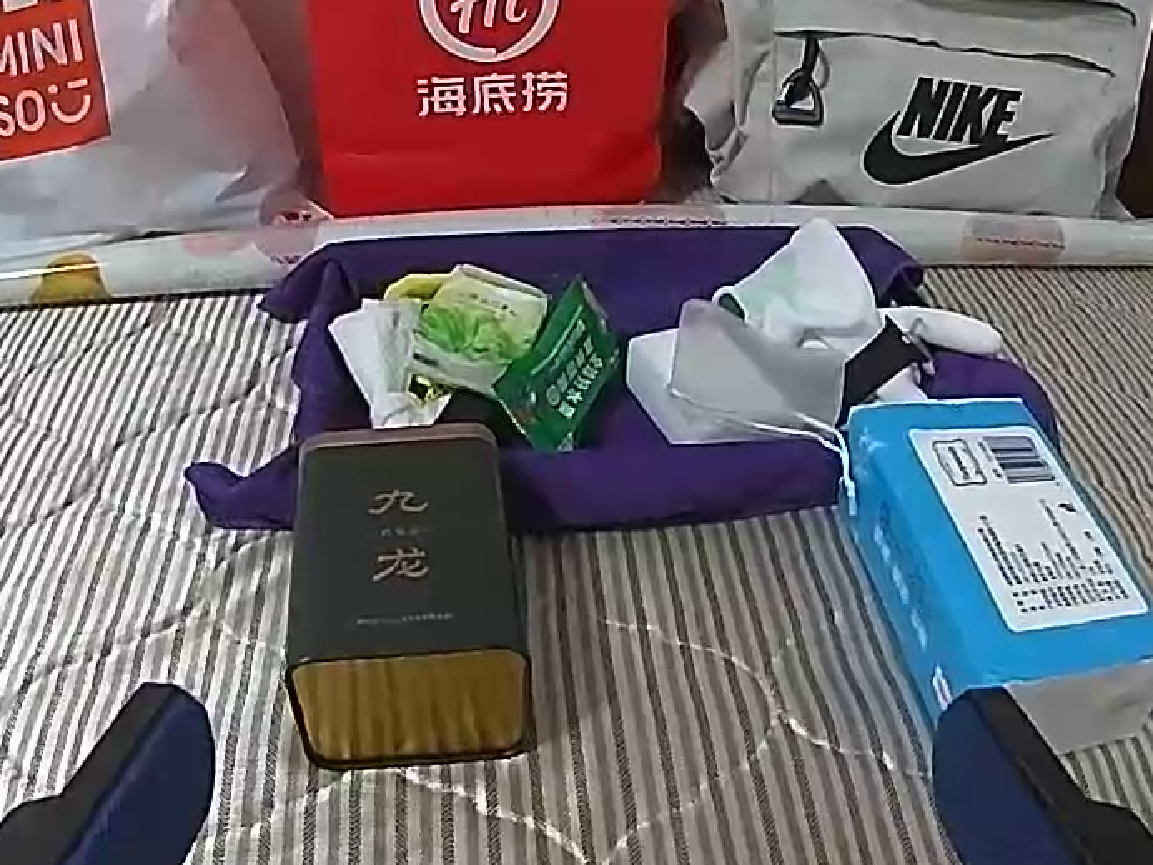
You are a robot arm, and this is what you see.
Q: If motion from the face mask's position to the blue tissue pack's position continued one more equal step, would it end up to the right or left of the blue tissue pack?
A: Right
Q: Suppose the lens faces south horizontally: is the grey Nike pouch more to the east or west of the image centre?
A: West
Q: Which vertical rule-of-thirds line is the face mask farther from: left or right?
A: Left
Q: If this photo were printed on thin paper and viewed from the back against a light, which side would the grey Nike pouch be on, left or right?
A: Left
